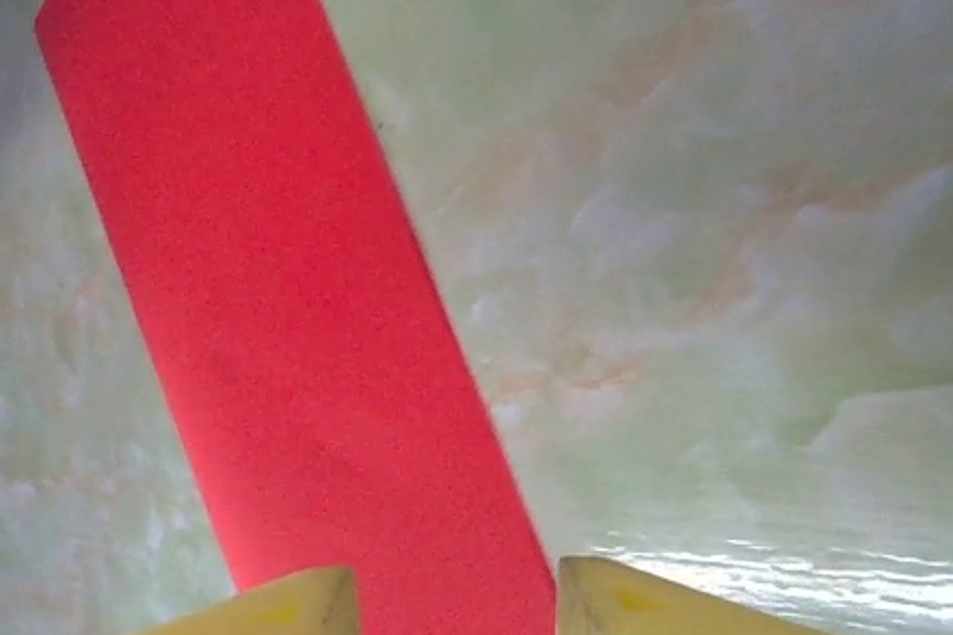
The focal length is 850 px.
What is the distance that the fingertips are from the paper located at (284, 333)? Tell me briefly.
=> I estimate 4.5 inches.
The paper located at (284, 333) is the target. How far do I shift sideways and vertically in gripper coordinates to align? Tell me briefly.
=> Shift 1.5 inches to the left and 0.9 inches down.
